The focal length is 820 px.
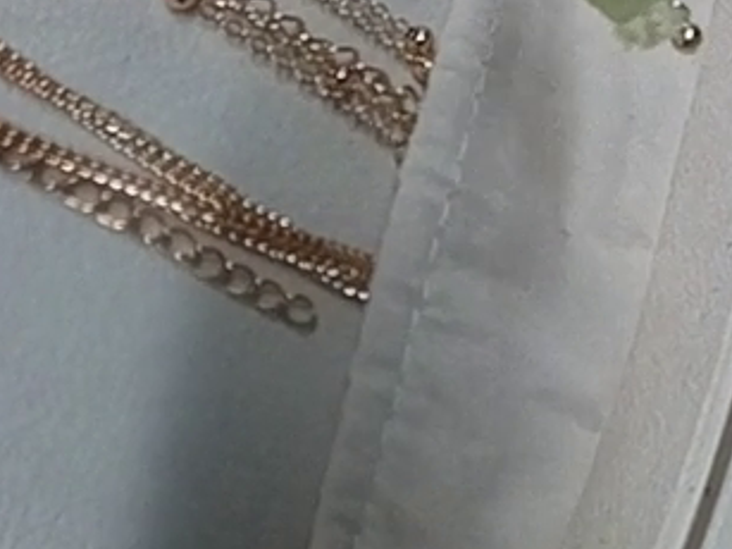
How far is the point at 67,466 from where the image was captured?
3.11 inches

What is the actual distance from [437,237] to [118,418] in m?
0.046

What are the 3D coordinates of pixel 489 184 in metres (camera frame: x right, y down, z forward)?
(0.017, -0.012, 0.109)

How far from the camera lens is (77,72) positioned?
7.9 centimetres

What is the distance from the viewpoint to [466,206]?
0.107 metres

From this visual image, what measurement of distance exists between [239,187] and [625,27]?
0.233 ft

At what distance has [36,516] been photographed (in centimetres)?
7.7

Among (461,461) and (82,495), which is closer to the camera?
(82,495)

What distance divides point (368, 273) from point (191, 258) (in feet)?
0.075

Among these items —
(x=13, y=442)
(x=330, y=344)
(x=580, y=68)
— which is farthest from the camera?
(x=580, y=68)

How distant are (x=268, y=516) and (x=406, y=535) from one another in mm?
21

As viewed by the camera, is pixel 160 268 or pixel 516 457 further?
pixel 516 457

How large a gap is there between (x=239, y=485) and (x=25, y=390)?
1.07 inches

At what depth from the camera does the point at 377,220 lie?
10.0cm

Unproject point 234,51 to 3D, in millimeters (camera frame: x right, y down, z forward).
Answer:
(-14, -25, 89)

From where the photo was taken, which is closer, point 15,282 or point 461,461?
point 15,282

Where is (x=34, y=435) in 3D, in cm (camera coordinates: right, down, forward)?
(-3.3, 1.6, 7.7)

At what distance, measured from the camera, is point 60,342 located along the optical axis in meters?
0.079

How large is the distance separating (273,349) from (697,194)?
0.075 metres

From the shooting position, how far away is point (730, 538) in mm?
112

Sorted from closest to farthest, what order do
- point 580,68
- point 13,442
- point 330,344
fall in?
point 13,442 → point 330,344 → point 580,68

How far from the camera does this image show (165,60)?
8.5cm

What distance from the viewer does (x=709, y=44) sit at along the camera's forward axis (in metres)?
0.135
